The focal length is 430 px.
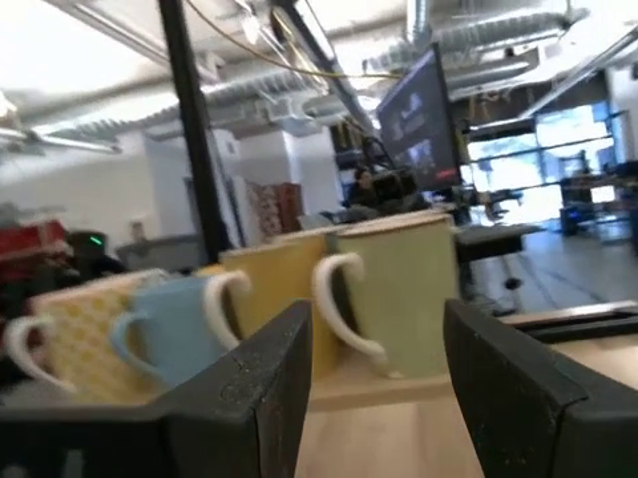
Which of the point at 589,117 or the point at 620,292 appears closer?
the point at 620,292

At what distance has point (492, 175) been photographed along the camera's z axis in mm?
4955

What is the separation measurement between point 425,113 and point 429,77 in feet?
0.344

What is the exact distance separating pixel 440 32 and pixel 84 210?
449.2 cm

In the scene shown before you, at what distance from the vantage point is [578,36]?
4.326 meters

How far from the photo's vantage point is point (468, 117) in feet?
16.474

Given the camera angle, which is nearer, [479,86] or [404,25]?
[404,25]

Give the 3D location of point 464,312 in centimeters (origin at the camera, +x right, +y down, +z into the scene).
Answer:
(3.3, 1.7, 9.4)

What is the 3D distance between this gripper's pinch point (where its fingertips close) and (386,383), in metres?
0.246

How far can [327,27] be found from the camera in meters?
3.902

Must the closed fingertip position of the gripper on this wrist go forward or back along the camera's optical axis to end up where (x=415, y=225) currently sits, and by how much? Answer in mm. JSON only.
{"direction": "forward", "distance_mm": 210}

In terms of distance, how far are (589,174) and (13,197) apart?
6.691 metres

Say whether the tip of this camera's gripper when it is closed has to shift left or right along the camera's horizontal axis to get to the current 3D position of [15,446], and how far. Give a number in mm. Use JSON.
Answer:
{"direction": "left", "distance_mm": 41}

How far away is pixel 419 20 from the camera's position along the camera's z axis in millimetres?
3795

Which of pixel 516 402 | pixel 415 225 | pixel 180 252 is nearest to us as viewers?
pixel 516 402

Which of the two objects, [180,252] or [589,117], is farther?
[589,117]

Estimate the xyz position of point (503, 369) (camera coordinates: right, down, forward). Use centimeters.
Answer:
(3.2, 2.3, 7.3)

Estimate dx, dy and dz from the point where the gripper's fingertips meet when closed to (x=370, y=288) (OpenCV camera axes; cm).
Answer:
(2.3, 1.9, 21.9)

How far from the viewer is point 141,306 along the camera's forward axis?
36.8 cm

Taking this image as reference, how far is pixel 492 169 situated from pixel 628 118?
60.60 inches

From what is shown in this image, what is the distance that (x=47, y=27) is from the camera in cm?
375.5

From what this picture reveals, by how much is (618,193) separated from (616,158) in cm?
68.4

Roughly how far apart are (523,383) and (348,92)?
4524 mm

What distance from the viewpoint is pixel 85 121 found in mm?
4983

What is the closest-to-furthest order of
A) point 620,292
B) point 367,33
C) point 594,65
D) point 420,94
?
1. point 420,94
2. point 620,292
3. point 367,33
4. point 594,65

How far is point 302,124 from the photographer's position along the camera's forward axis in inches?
210.20

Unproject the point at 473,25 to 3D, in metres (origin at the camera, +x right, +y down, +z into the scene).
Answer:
(1.472, -2.021, 3.953)
